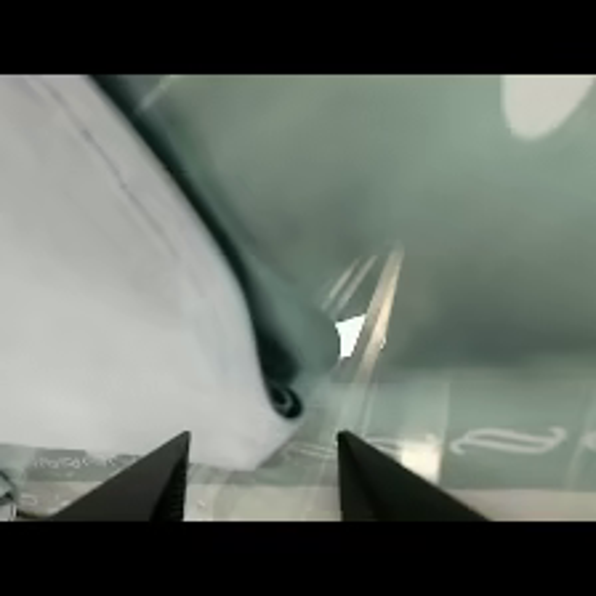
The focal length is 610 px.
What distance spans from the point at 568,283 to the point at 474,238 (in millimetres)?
22

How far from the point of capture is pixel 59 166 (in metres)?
0.175

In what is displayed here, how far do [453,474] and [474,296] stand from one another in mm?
82

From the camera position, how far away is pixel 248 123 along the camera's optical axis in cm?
14.3

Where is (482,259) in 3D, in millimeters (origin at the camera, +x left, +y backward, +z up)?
(-51, -138, 16)

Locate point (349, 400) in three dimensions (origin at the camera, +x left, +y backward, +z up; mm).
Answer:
(-30, -203, -23)

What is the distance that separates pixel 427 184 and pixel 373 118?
18mm

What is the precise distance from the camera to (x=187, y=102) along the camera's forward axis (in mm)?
147

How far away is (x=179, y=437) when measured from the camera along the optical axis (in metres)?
0.186

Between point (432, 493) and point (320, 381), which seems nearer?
point (432, 493)

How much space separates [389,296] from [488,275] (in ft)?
0.090

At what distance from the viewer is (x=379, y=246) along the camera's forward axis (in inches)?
5.89

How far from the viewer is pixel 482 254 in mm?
137

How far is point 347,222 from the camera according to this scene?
14.9cm

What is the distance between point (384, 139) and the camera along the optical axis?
129 millimetres

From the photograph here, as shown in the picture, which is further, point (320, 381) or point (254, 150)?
point (320, 381)

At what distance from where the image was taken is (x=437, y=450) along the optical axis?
0.199 meters

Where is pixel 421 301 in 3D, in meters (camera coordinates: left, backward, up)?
(-0.042, -0.156, 0.007)

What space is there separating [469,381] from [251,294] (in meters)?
0.068

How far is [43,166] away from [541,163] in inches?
5.22
